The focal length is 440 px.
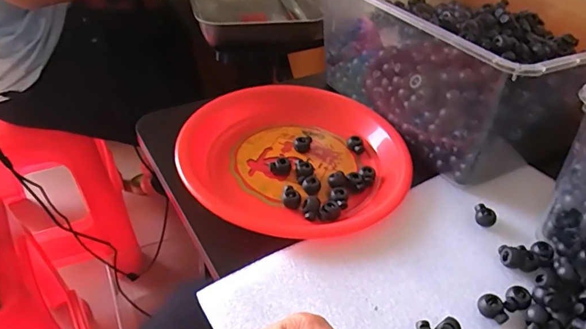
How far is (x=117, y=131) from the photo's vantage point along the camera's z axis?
1.265 meters

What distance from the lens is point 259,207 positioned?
397 mm

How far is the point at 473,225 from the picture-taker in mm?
403

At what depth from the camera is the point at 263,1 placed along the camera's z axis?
2.798ft

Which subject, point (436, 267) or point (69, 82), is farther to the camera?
point (69, 82)

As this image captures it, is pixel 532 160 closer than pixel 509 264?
No

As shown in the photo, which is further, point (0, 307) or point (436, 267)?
point (0, 307)

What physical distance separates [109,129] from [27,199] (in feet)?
1.171

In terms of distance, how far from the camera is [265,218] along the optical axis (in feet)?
1.248

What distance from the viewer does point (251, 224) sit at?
1.208ft

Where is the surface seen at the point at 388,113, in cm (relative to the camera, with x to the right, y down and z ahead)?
(10.7, -5.8, 49.3)

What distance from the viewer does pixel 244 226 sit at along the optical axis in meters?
0.366

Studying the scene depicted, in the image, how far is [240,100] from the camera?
0.509 meters

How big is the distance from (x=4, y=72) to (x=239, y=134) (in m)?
0.530

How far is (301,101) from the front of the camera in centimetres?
52.4

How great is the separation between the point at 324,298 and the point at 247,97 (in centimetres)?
26.6

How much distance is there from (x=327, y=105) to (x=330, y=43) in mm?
97

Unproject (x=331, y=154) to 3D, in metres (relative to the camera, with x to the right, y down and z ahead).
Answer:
(0.042, -0.011, 0.475)

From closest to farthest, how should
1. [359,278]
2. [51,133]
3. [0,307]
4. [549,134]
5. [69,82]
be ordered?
[359,278]
[549,134]
[0,307]
[51,133]
[69,82]

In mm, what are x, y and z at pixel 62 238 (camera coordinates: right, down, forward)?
(-538, 172, 1026)

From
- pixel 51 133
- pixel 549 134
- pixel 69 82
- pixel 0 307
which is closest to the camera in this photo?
pixel 549 134

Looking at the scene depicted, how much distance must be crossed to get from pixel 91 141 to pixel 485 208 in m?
0.809

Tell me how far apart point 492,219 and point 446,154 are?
7.6 cm
